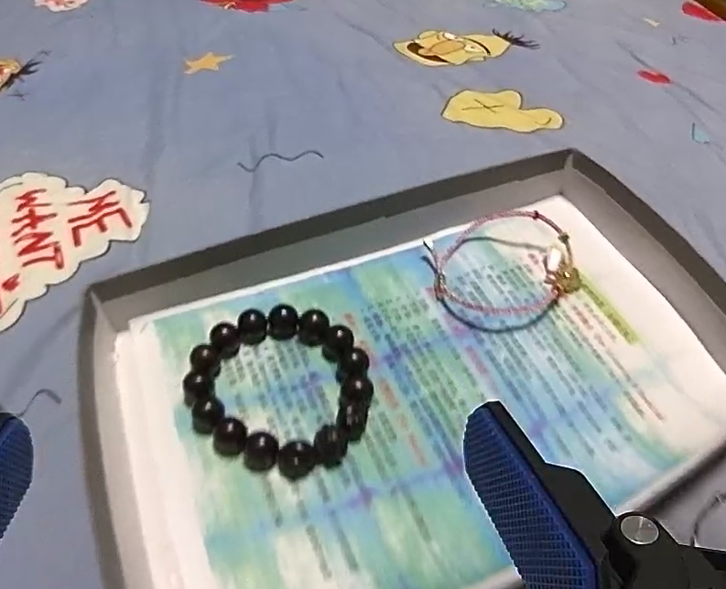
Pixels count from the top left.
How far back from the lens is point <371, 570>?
7.6 inches
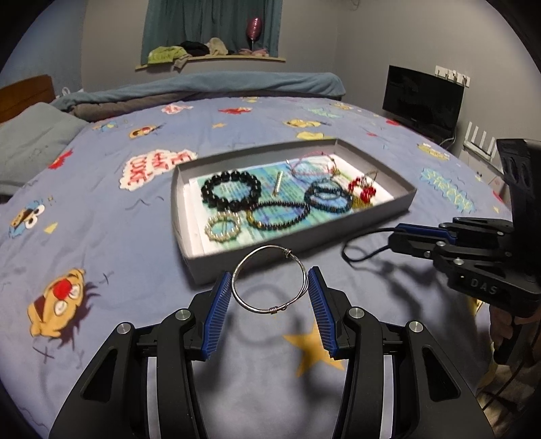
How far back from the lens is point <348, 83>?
71.6 inches
